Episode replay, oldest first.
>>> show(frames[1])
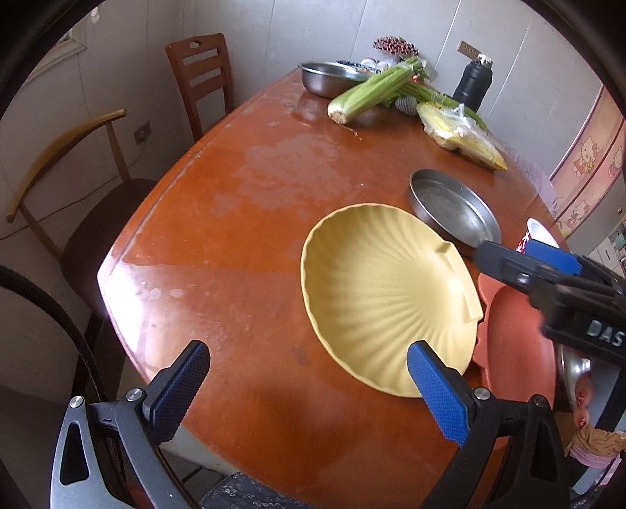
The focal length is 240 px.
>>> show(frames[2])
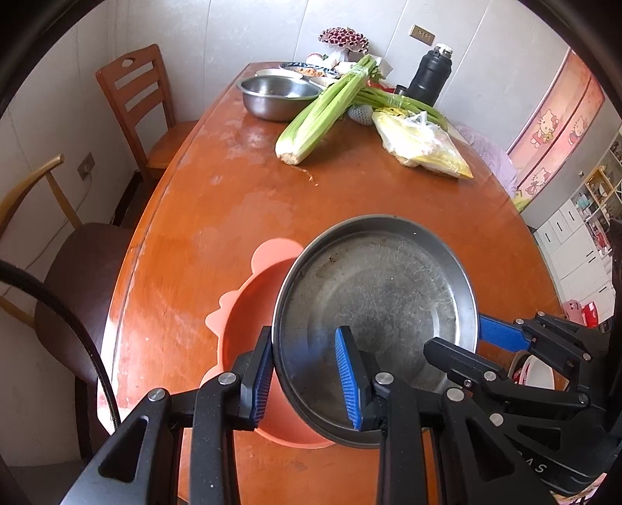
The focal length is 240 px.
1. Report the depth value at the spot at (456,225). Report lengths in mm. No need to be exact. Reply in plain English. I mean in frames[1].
Roughly 246 millimeters from the viewpoint.
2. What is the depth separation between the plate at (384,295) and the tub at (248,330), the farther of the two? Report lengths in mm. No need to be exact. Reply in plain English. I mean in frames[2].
The gap is 36 millimeters.
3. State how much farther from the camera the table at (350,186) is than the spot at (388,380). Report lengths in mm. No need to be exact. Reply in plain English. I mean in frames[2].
Depth difference is 247 millimeters.
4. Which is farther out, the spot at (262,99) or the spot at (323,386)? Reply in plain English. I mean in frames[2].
The spot at (262,99), it's more distant.
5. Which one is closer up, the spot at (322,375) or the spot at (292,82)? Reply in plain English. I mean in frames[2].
That would be the spot at (322,375).
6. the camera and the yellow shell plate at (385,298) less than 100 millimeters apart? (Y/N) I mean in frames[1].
N
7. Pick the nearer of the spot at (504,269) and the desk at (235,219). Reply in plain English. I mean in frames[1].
The spot at (504,269) is closest.
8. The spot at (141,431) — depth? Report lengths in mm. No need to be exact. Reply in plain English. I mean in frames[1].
45 millimeters or so.
